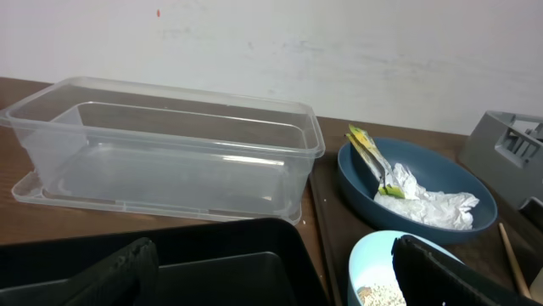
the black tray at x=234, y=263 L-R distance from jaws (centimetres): left 3.8
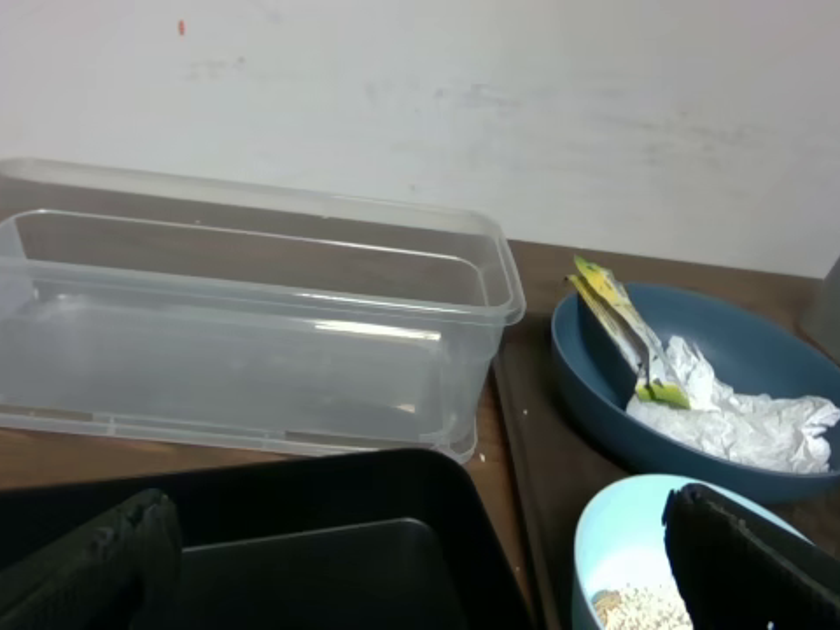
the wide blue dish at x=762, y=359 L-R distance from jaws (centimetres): right 25.0
